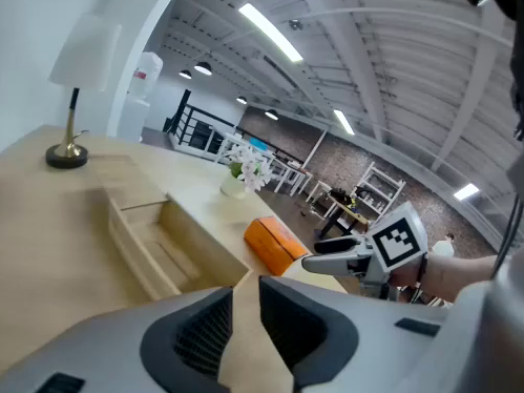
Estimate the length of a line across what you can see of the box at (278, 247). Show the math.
Physical span ≈ 14.0 cm
Opposite edges: (256, 219), (291, 264)
Span in pixels = √((291 - 256)² + (264 - 219)²) = 57 px
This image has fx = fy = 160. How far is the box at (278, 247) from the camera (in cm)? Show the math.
Distance = focal length × physical span / span in pixels = 160 × 14.0 / 57 = 39.3 cm
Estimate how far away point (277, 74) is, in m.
3.481
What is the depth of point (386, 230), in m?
0.170
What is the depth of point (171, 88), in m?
4.230
